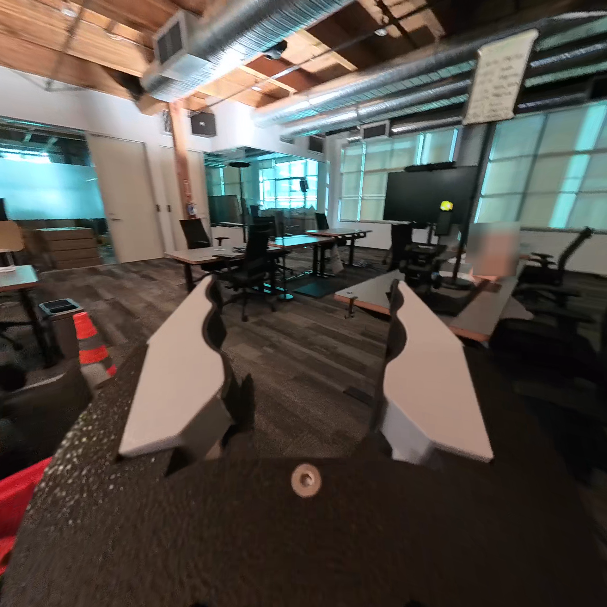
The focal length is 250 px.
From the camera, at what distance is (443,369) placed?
0.079 metres

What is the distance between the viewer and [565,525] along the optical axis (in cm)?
4.7

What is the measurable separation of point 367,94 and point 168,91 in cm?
287.4

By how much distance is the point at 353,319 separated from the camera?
110.33 inches

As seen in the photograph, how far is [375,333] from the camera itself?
2516 mm

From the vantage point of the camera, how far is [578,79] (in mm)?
3790

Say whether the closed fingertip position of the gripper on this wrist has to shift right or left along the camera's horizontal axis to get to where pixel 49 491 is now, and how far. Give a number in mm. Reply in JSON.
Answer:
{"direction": "left", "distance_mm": 51}

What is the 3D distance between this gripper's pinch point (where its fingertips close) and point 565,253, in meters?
4.065

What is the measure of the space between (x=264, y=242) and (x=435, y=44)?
10.704ft

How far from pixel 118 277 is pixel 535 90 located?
767.2 centimetres

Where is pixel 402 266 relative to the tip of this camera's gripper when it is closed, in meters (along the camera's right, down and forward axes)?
(0.501, -0.171, 1.137)

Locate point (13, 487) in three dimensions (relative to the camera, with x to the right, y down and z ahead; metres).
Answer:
(-0.329, 0.209, 0.289)

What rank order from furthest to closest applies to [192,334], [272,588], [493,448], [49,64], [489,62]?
[49,64]
[489,62]
[192,334]
[493,448]
[272,588]

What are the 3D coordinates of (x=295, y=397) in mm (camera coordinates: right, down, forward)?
(-53, 614, 1663)

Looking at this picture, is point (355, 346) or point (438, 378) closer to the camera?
point (438, 378)

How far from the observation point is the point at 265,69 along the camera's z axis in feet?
13.407

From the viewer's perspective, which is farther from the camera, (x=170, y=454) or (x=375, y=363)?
(x=375, y=363)

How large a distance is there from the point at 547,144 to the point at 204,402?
7.066m

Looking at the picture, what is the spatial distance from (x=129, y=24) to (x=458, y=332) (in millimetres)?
4540

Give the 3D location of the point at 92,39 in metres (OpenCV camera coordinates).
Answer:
(-2.879, -3.595, 3.474)

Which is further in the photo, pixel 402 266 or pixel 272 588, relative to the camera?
pixel 402 266

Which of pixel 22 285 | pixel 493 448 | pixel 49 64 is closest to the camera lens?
pixel 493 448

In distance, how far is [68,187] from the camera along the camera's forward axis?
4650 mm

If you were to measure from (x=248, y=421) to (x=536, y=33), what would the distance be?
2324 millimetres

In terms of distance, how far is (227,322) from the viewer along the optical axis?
2.731 metres

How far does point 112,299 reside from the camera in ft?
11.062

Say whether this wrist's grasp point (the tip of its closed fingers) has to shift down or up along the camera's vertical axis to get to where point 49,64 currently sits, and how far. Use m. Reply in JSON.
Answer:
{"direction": "up", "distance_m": 3.750}
